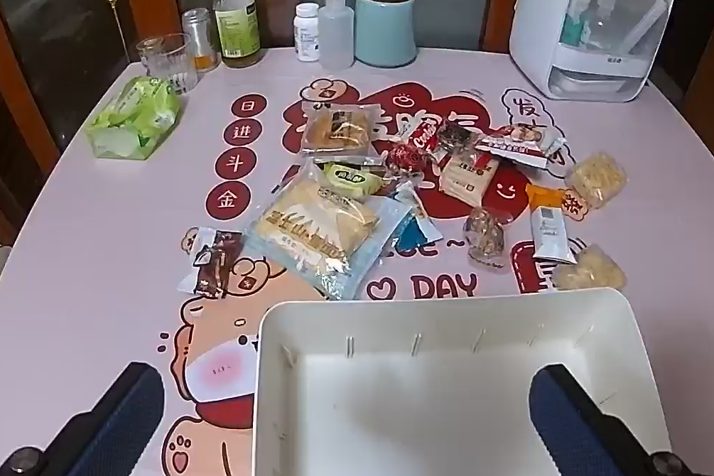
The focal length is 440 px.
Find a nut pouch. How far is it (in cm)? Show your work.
Pixel: (484, 234)
Edges: (483, 209), (485, 266)
Span in the image = sqrt((485 - 483)**2 + (266 - 209)**2) = 57 px
Actual span ~ 6.3 cm
Depth = focal length * actual span / span in the image = 440 * 6.3 / 57 = 48.6 cm
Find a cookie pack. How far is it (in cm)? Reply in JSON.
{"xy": [337, 128], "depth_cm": 54.6}
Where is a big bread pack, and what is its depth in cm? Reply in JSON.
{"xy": [313, 229], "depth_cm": 45.2}
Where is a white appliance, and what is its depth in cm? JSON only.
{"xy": [587, 11], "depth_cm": 55.5}
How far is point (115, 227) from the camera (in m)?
0.495
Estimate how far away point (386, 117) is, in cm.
62.4
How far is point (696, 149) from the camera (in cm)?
60.9
